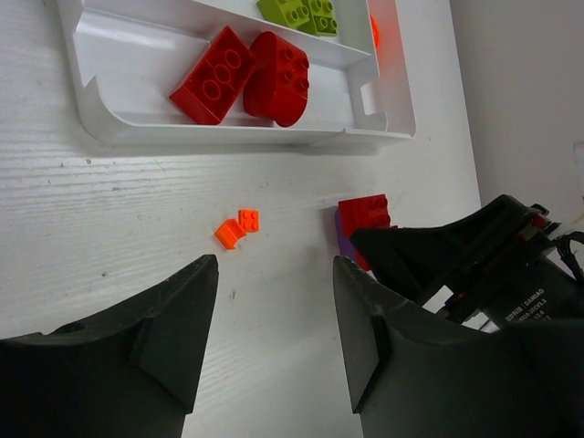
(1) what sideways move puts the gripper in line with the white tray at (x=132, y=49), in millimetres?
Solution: 91 millimetres to the left
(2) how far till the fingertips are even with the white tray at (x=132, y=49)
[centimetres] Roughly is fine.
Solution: 14 centimetres
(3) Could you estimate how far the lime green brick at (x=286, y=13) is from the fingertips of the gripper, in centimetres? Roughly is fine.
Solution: 23 centimetres
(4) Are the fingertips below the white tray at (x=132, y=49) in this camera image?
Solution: yes
